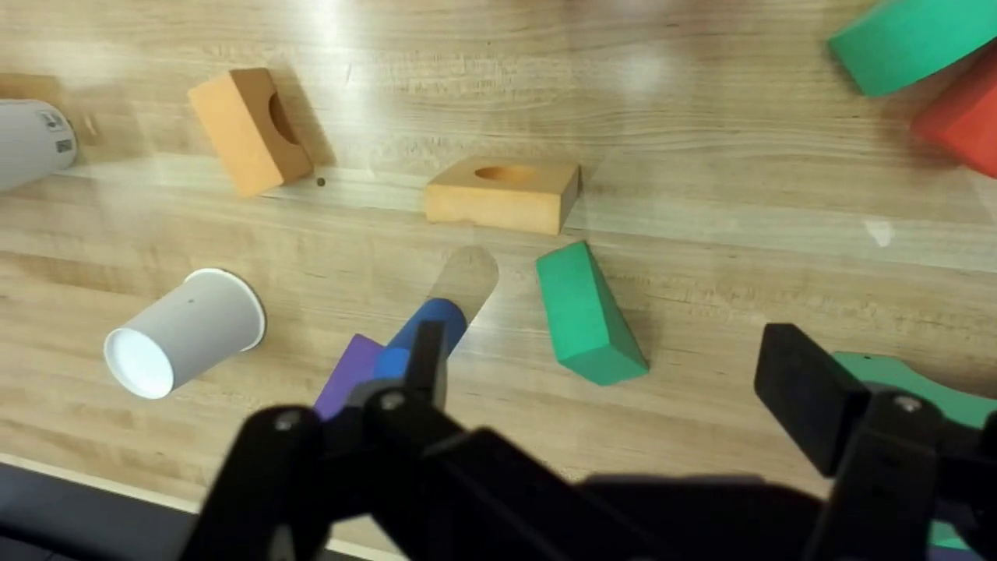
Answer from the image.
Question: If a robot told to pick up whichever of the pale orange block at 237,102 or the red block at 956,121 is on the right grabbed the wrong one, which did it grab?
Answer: the pale orange block

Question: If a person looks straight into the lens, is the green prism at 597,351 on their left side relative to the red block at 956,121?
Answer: no

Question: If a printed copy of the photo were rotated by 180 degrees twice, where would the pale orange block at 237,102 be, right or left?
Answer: left

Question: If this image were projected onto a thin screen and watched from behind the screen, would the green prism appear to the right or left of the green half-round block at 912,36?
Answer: right

